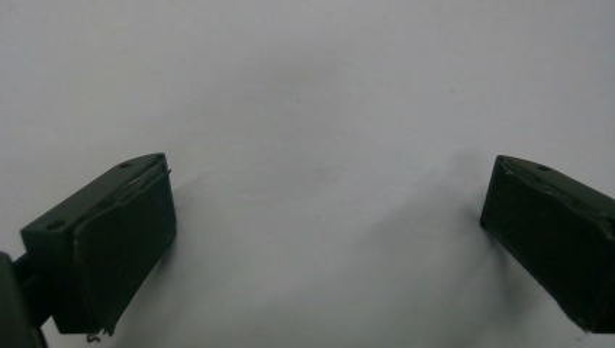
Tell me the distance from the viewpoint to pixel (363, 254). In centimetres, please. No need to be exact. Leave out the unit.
10

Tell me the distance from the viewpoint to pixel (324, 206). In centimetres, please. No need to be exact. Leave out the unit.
10

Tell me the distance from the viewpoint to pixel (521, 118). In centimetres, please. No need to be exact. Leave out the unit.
12

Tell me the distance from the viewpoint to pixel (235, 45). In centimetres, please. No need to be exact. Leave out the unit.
13

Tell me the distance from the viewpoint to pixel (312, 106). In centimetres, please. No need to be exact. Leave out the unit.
12

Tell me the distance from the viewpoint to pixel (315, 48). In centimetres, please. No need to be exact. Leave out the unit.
13

